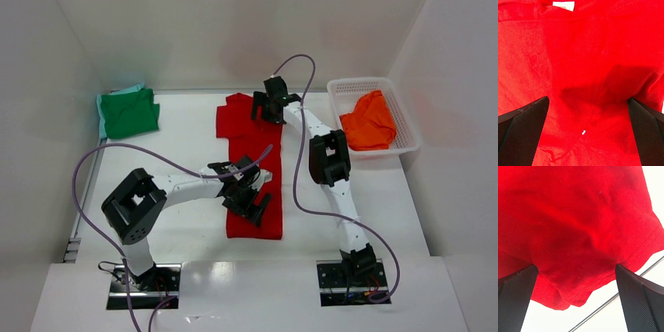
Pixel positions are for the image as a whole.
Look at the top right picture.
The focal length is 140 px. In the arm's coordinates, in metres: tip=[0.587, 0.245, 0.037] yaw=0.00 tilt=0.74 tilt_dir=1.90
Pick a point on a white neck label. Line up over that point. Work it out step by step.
White neck label: at (563, 5)
Where the gripper would land: (589, 97)
Gap right in the picture ≈ -0.025 m
Gap up in the picture ≈ 0.098 m
Picture right, in the arm's axes = (cos(yaw), sin(yaw)) = (cos(0.00), sin(0.00)) = (1.000, 0.000)
Picture up, in the arm's axes = (-sin(yaw), cos(yaw)) = (0.000, 1.000)
Move = gap right × picture right + gap up × picture up = -0.025 × (1.000, 0.000) + 0.098 × (0.000, 1.000) = (-0.025, 0.098) m
Goal = tip + move = (0.587, 0.245) + (-0.025, 0.098) = (0.562, 0.343) m
Length of the move = √((-0.025)² + 0.098²) = 0.101 m
Lined up already (within 0.02 m)? 0.101 ≥ 0.02, so no
